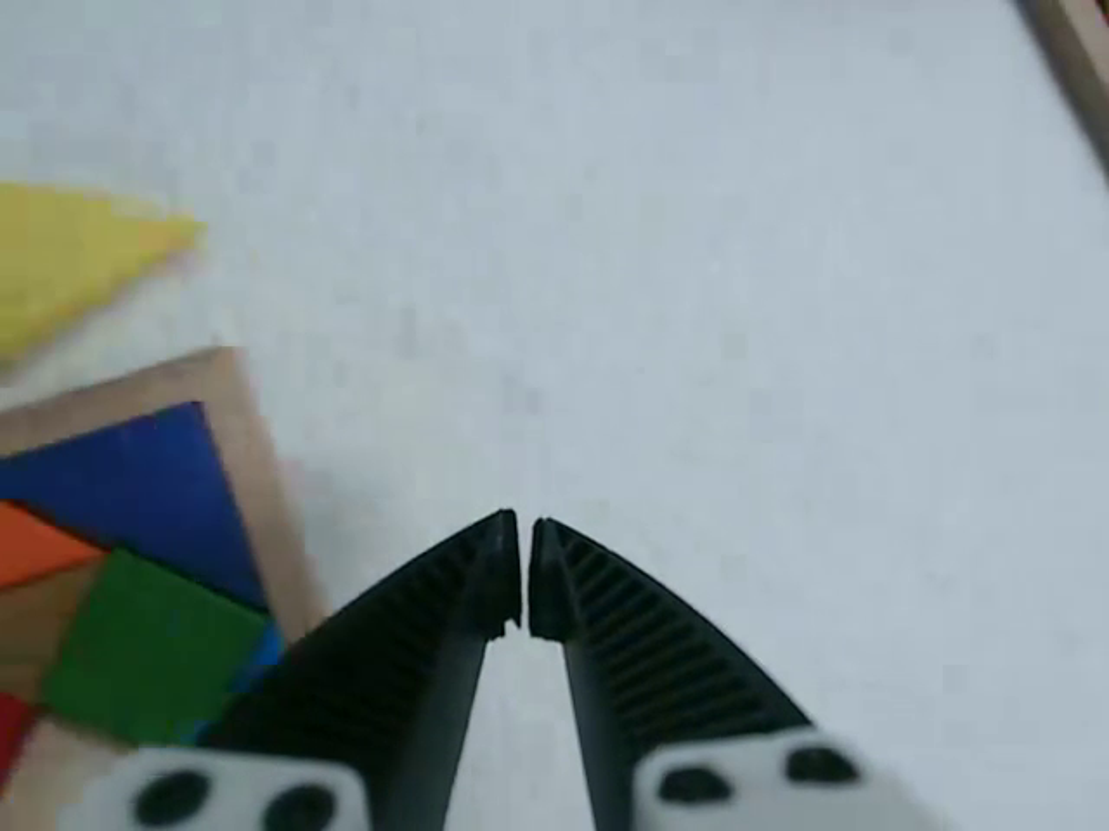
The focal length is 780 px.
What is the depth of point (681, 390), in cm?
18.8
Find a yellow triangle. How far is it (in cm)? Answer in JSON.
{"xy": [75, 246], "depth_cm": 18.0}
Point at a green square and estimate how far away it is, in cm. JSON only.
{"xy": [156, 648], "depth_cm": 16.7}
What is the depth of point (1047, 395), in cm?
19.4
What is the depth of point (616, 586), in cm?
10.7
